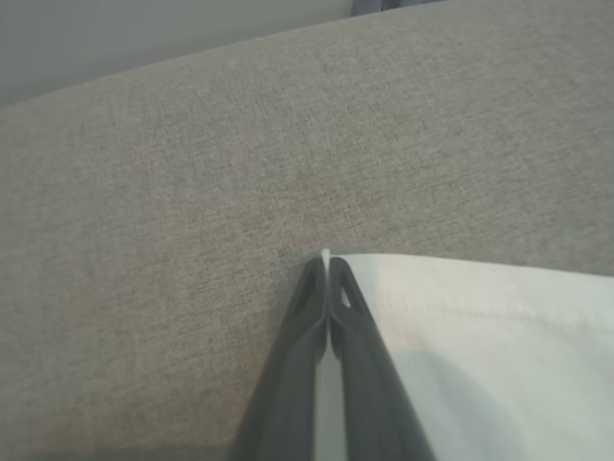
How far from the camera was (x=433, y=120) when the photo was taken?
0.127 m

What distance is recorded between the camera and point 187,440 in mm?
92

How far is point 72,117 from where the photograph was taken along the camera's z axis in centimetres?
13.7

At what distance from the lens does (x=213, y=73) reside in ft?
0.470

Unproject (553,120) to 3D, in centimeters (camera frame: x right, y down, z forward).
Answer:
(10.7, -4.8, 12.6)

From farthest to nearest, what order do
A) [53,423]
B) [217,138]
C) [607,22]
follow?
1. [607,22]
2. [217,138]
3. [53,423]

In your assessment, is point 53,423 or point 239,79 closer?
point 53,423

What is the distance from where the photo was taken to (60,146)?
0.131 m

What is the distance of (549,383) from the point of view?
0.095 metres

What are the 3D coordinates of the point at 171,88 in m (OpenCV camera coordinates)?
(-0.059, -0.062, 0.140)

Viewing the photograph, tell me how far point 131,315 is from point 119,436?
1.33 inches

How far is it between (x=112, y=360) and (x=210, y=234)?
0.156ft

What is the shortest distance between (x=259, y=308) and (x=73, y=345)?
0.192 ft

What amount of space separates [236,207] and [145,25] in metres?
0.427

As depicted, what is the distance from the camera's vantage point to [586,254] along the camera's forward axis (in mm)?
105

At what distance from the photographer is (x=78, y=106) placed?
140 millimetres

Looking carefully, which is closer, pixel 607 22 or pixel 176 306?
pixel 176 306
